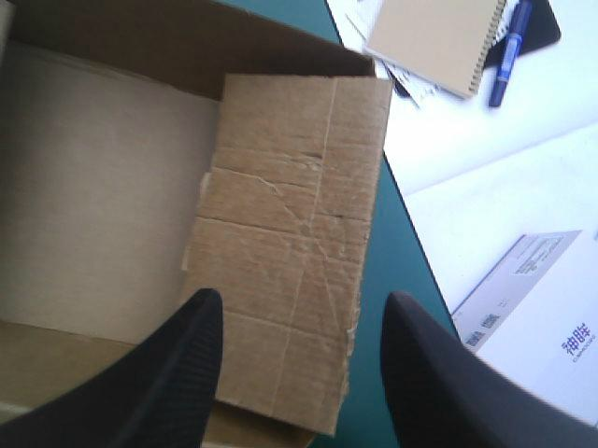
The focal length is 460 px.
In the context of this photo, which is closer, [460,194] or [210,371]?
[210,371]

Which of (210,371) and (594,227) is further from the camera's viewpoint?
(594,227)

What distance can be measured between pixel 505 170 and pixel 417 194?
0.281 ft

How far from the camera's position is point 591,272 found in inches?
14.61

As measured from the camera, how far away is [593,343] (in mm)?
368

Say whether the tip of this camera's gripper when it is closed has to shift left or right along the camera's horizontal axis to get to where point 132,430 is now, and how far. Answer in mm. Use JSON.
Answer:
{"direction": "left", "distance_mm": 23}

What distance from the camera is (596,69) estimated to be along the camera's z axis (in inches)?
17.08

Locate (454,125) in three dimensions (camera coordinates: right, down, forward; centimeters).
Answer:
(13.8, -6.8, 41.0)

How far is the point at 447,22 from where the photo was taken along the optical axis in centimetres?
40.7

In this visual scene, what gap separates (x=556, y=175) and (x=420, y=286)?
175mm

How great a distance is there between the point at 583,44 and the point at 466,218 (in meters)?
0.20

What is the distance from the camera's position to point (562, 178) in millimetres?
422

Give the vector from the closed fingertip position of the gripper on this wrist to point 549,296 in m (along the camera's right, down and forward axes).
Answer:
(0.195, 0.041, 0.241)

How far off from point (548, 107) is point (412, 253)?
0.20 metres

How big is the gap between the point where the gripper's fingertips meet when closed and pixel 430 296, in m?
0.27

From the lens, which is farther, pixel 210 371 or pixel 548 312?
pixel 548 312

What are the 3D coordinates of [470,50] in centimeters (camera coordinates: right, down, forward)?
(15.1, -13.3, 40.9)

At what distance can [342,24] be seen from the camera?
391 millimetres

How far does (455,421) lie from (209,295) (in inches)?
2.44

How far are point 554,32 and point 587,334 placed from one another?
27.0cm

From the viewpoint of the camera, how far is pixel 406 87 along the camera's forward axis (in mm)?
403

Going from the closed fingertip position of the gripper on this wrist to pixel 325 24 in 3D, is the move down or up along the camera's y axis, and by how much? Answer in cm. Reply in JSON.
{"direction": "up", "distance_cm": 17.6}

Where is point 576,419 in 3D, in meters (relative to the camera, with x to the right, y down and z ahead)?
(0.041, 0.032, 0.069)

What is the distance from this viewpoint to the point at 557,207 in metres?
0.42

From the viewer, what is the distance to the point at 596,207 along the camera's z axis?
423mm
